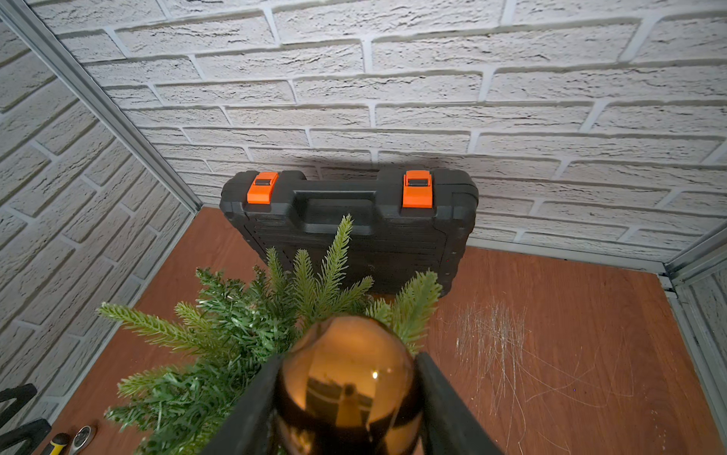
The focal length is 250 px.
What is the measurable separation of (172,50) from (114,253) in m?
0.500

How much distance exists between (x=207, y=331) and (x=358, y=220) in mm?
224

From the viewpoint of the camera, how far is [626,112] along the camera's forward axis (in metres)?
0.352

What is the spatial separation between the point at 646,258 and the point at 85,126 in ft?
4.048

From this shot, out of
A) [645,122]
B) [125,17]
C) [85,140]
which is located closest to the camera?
[645,122]

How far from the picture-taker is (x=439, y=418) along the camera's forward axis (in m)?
0.070

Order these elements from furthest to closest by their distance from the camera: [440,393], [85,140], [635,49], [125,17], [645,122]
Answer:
[85,140], [125,17], [645,122], [635,49], [440,393]

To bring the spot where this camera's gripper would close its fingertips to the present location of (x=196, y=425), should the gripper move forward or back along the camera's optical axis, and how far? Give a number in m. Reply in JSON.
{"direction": "forward", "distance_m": 0.050}

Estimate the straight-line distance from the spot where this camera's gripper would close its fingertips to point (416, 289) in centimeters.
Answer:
6.7

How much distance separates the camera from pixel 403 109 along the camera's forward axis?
0.433m

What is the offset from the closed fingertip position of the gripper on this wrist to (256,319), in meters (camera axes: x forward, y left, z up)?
(0.078, 0.064, -0.010)

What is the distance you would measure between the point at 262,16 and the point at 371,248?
14.30 inches

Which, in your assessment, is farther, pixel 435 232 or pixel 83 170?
pixel 83 170

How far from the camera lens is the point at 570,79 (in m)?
0.336

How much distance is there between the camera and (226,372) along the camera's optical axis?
0.177 m

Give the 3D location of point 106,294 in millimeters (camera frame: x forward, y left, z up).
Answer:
(646, 620, -169)

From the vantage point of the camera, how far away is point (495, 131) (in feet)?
1.370

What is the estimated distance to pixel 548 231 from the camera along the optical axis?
1.770ft

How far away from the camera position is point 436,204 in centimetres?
31.7

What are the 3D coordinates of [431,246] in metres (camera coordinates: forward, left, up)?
(0.365, -0.115, -0.030)

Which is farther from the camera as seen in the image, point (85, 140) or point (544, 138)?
point (85, 140)

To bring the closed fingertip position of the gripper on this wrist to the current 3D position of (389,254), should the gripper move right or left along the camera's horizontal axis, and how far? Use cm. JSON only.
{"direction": "right", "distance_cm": 6.0}

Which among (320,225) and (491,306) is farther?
(491,306)

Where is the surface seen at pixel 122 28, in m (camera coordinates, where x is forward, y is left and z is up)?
(0.461, 0.414, 0.329)

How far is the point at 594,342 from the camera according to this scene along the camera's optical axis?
43.8 cm

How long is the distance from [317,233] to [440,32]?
307 mm

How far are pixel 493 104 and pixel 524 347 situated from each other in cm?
38.9
